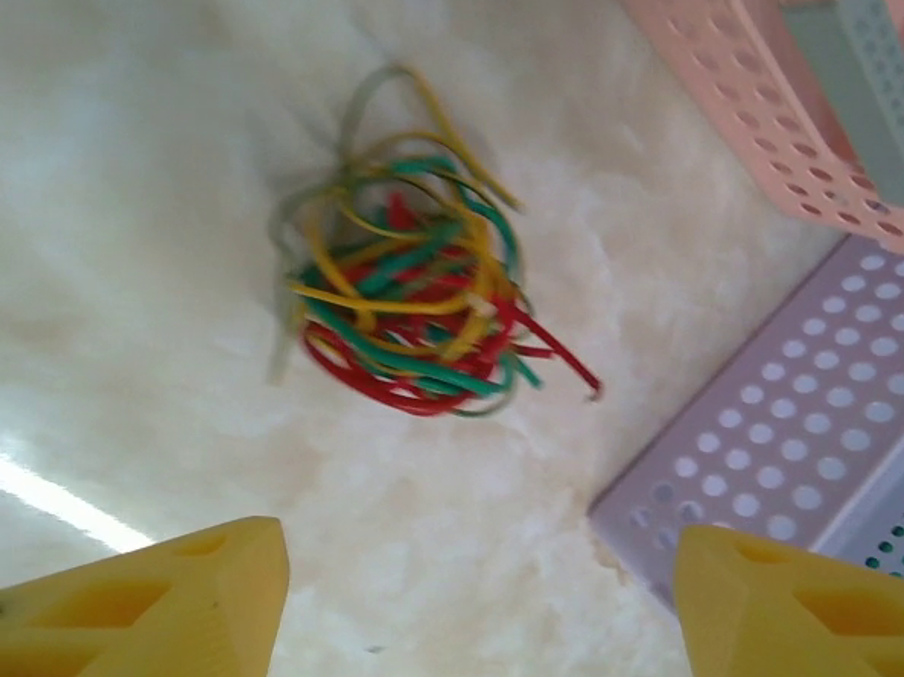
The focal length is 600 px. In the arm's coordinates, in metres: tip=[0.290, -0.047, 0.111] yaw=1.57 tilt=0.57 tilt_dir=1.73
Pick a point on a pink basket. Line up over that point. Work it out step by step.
Pink basket: at (761, 99)
Going straight down, the gripper lands at: (296, 344)
Gap right in the image ~ 0.135 m
Gap up in the image ~ 0.067 m
Image right, in the arm's axes = (cos(yaw), sin(yaw)) = (cos(1.57), sin(1.57)) = (0.001, 1.000)
Image up, in the arm's axes = (-sin(yaw), cos(yaw)) = (-1.000, 0.001)
Move = gap right * image right + gap up * image up = 0.135 * (0.001, 1.000) + 0.067 * (-1.000, 0.001) = (-0.067, 0.135) m
Goal = tip + move = (0.290, -0.047) + (-0.067, 0.135) = (0.223, 0.088) m
Length of the move = sqrt((-0.067)**2 + 0.135**2) = 0.151 m
Lined up already (within 0.02 m)? 0.151 >= 0.02, so no
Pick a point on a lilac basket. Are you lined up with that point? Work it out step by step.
Lilac basket: at (822, 403)
Going straight down, the gripper lands at: (296, 344)
Gap right in the image ~ 0.193 m
Gap up in the image ~ -0.048 m
Image right, in the arm's axes = (cos(yaw), sin(yaw)) = (cos(1.57), sin(1.57)) = (0.001, 1.000)
Image up, in the arm's axes = (-sin(yaw), cos(yaw)) = (-1.000, 0.001)
Move = gap right * image right + gap up * image up = 0.193 * (0.001, 1.000) + (-0.048) * (-1.000, 0.001) = (0.048, 0.193) m
Goal = tip + move = (0.290, -0.047) + (0.048, 0.193) = (0.338, 0.146) m
Length of the move = sqrt(0.048**2 + 0.193**2) = 0.199 m
Lined up (within 0.02 m)? 0.199 >= 0.02, so no
